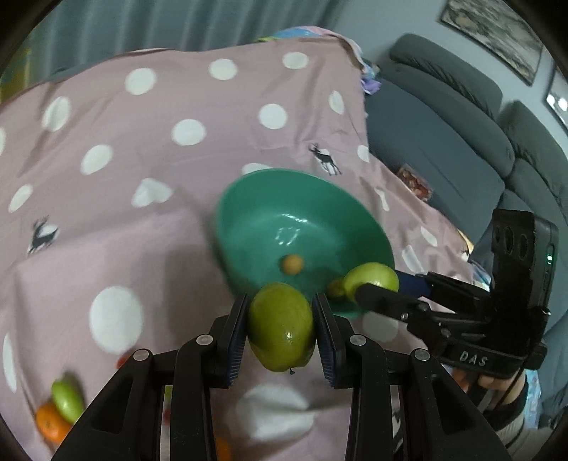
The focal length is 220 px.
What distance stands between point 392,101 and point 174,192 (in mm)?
790

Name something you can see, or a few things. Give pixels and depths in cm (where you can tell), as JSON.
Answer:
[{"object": "green fruit", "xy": [67, 395]}, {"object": "pink polka-dot cloth", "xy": [142, 149], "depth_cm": 33.0}, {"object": "teal bowl", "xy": [248, 198], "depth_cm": 27.4}, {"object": "grey sofa", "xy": [443, 106], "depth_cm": 55.8}]

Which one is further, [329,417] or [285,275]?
[285,275]

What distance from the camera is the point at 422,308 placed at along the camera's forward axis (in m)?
0.11

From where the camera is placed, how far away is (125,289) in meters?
0.19

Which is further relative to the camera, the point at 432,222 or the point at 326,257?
the point at 432,222

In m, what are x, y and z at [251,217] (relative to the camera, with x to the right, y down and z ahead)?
(-0.041, -0.033, 0.295)

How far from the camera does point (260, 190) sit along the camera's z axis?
0.922ft

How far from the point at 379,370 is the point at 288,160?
45.7 cm

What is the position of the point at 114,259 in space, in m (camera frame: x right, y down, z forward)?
(-0.193, 0.019, 0.197)

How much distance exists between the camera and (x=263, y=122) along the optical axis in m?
0.46

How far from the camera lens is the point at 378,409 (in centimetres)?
4.4

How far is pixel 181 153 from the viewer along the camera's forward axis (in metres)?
0.37

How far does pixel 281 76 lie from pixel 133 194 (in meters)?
0.46

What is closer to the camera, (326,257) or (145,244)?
(145,244)

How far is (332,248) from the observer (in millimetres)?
326

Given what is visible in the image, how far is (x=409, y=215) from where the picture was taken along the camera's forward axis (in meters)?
0.55

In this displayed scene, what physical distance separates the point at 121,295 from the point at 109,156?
11.24 inches
